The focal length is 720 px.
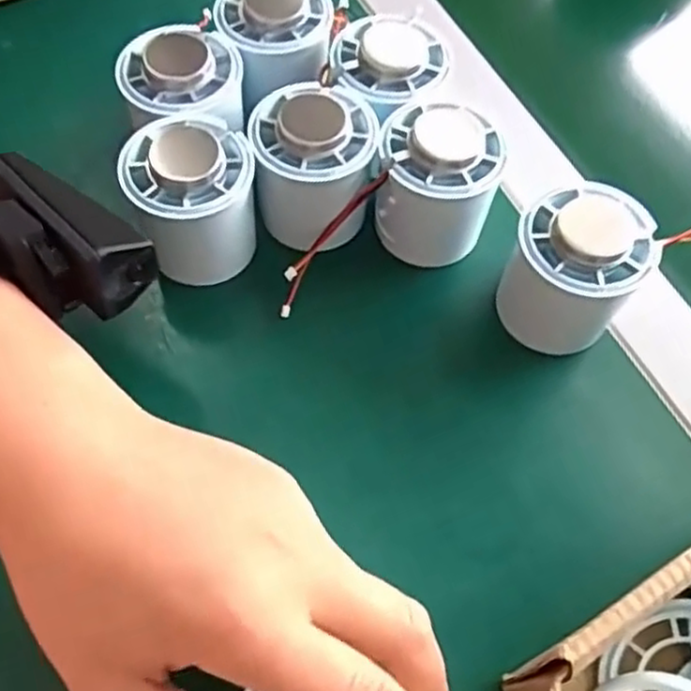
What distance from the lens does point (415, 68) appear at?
0.33 m

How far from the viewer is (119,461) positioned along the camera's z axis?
0.21m

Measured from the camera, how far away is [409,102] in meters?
0.32

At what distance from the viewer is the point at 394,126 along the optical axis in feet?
1.04

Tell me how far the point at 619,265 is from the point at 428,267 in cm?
9.0

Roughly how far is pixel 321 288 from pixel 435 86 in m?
0.10

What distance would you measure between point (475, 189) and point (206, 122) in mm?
117

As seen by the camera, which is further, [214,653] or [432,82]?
[432,82]

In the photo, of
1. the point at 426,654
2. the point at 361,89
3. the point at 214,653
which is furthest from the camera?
the point at 361,89

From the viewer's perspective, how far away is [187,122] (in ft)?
1.01

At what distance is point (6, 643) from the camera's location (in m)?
0.25

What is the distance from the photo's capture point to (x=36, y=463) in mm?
200

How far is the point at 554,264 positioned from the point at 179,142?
15.9 centimetres

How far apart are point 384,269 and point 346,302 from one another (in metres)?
0.02

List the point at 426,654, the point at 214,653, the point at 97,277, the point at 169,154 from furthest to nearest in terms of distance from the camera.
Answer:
1. the point at 169,154
2. the point at 97,277
3. the point at 426,654
4. the point at 214,653

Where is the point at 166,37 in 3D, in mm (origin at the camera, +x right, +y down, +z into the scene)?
(-81, -137, 333)

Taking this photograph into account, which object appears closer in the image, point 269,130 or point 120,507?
point 120,507

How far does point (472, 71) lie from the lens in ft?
1.10

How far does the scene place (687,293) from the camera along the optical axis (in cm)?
34.3

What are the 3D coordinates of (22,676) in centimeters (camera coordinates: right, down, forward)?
(-11.8, 12.0, 24.8)

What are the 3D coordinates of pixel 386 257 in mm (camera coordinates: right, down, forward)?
(19, -41, 349)

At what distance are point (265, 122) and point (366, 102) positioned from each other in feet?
0.15

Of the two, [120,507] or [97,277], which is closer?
[120,507]
